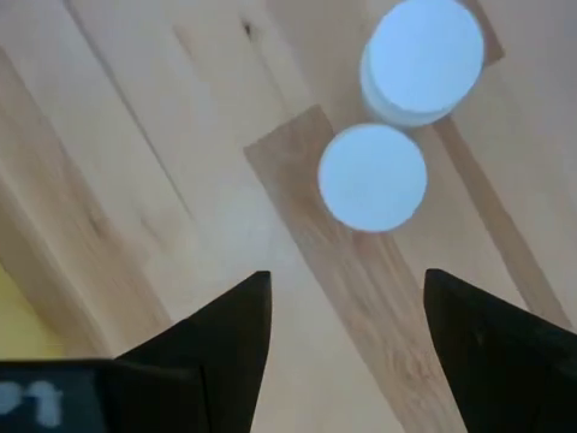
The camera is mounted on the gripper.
Question: In this picture, how far from the camera is the spot at <196, 213>?
Answer: Estimated at 21.7 cm.

Question: Which sits in front relative to the camera, the spot at <116, 215> or the spot at <575, 162>?
Answer: The spot at <575, 162>, by the look of it.

Question: What's the range from the camera to the spot at <24, 218>?
Answer: 23.7 cm.

Question: How far from the camera would you say the spot at <143, 398> is?
Answer: 4.5 cm or so.

Question: How far away does the spot at <561, 178> sit from the point where this was shot?
Answer: It's about 18.0 cm away.

